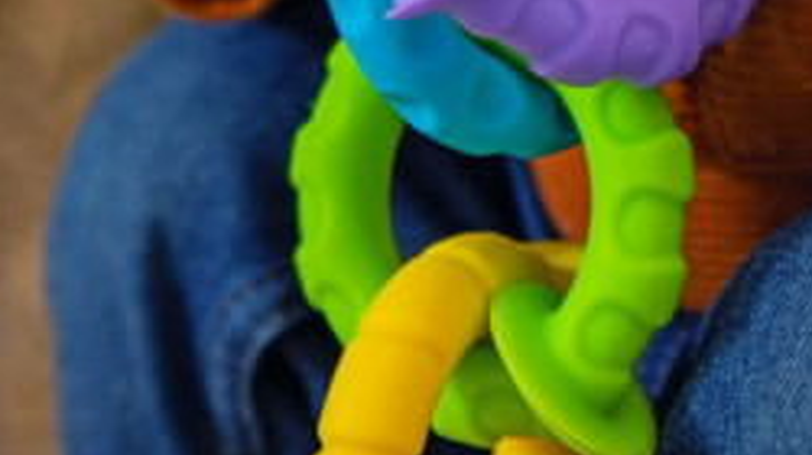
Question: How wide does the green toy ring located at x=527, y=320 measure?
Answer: 68 millimetres.

